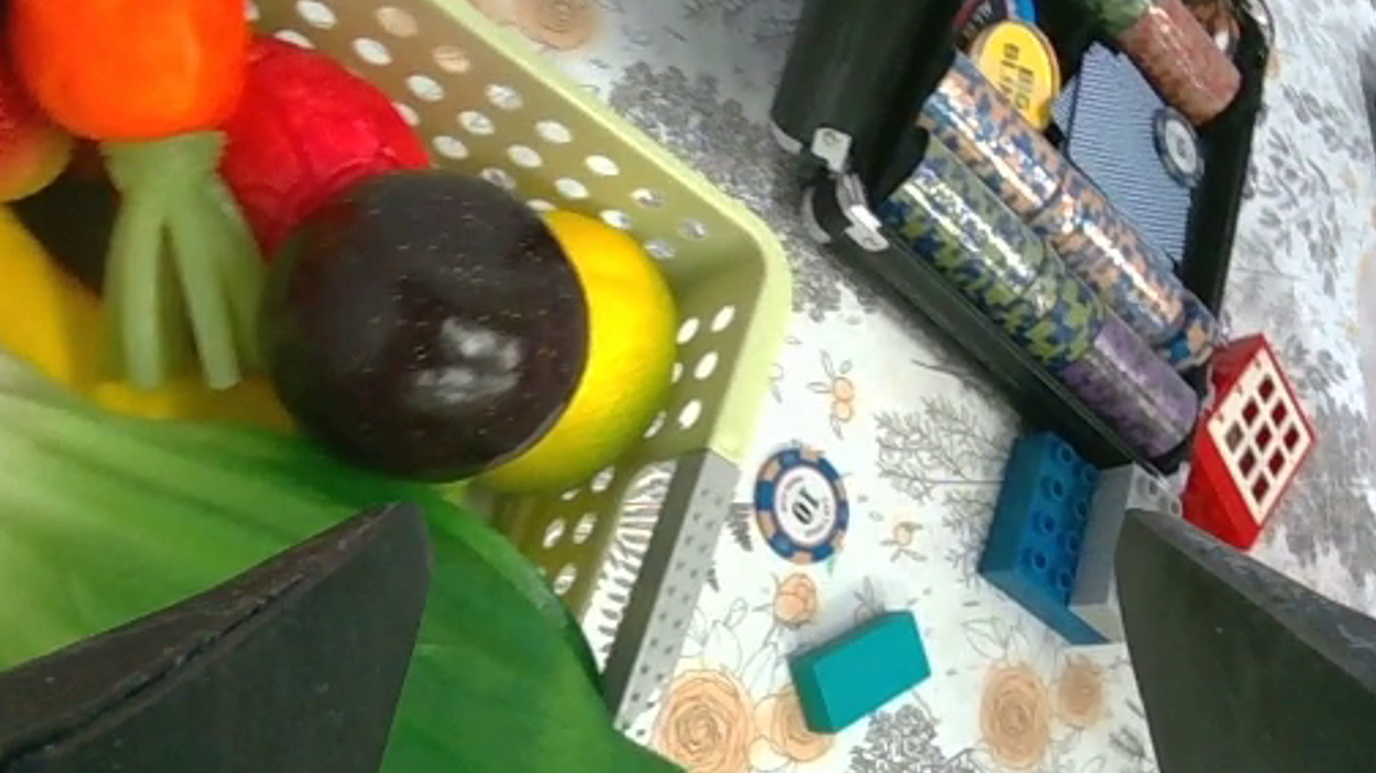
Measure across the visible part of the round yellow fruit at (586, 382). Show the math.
Real size ≈ 6.6 cm
Edges: (560, 489), (624, 234)
Apparent size = √((624 − 560)² + (489 − 234)²) = 263 px
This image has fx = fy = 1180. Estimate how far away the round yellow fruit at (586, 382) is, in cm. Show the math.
Distance = focal length × real size / apparent size = 1180 × 6.6 / 263 = 29.6 cm
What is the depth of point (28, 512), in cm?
19.5
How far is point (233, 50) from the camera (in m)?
0.227
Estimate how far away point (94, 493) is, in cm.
19.9
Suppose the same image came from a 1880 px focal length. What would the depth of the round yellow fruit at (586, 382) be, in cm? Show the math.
Distance = focal length × real size / apparent size = 1880 × 6.6 / 263 = 47.2 cm
